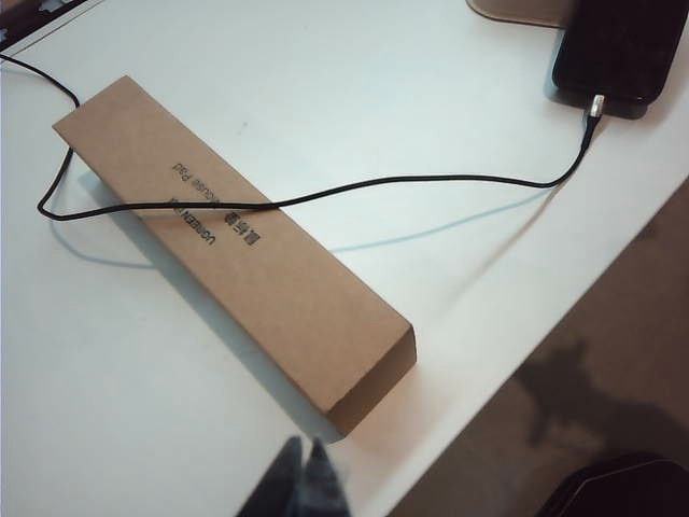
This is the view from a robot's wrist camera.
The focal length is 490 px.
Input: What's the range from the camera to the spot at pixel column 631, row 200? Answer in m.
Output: 0.36 metres
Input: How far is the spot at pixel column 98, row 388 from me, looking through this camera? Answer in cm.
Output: 33 centimetres
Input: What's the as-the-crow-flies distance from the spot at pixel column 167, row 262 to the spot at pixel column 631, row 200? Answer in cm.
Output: 35 centimetres
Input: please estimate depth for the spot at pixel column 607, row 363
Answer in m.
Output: 1.03 metres
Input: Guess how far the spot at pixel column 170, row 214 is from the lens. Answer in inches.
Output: 12 inches
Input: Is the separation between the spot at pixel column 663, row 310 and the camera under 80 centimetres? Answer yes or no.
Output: no
